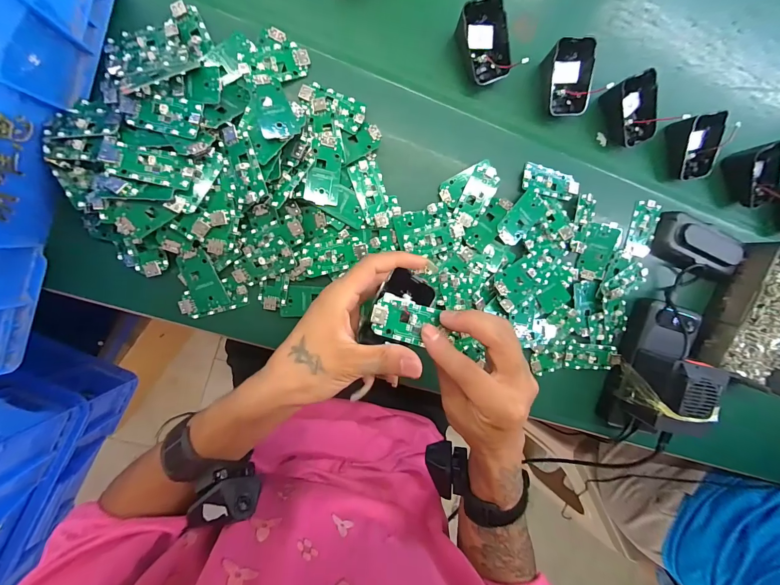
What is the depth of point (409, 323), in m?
0.25
